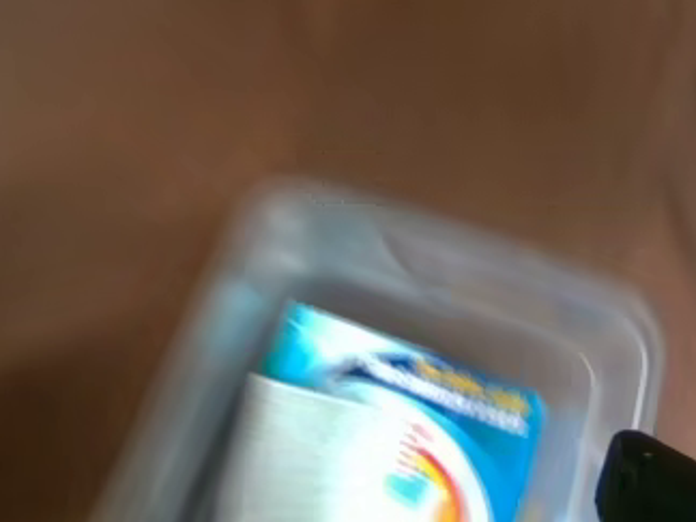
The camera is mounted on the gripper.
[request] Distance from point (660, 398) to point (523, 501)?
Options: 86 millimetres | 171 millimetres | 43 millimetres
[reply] 86 millimetres
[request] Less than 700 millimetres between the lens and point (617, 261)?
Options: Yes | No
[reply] Yes
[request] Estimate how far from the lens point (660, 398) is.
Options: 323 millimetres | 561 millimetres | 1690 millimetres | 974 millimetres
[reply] 323 millimetres
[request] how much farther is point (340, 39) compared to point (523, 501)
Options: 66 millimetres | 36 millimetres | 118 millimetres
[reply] 118 millimetres
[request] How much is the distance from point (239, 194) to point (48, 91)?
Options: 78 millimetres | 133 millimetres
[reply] 133 millimetres
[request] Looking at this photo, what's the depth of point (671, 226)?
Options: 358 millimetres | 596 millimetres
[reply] 358 millimetres
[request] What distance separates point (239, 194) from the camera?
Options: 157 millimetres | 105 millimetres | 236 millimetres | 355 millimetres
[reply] 355 millimetres
